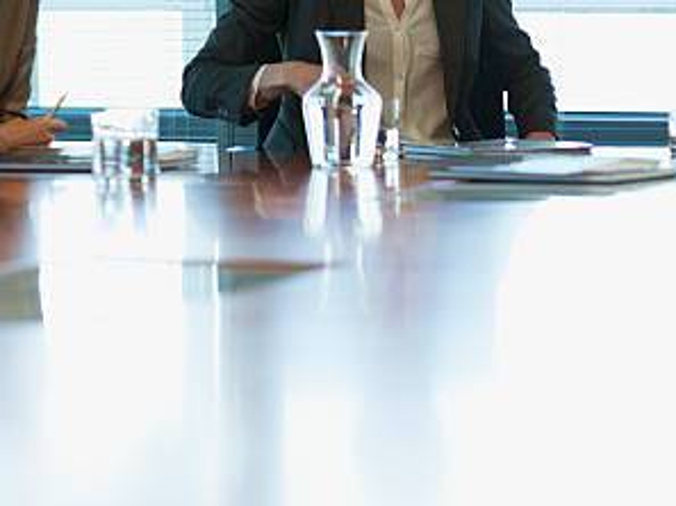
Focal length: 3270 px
**which is deeper the glass carafe or point 260,19**
Point 260,19 is further.

**Estimate the distance between the camera and point 426,42. I need it in m.**
6.94m.

**Point 133,133 and point 463,110: which one is nearer to the camera?**
Point 133,133.

**distance from point 133,133 to the glass carafe at 342,105 in m?**
Somewhere around 0.37m.

**How far is point 260,19 away from point 463,110 in m?**
It comes to 0.47m.

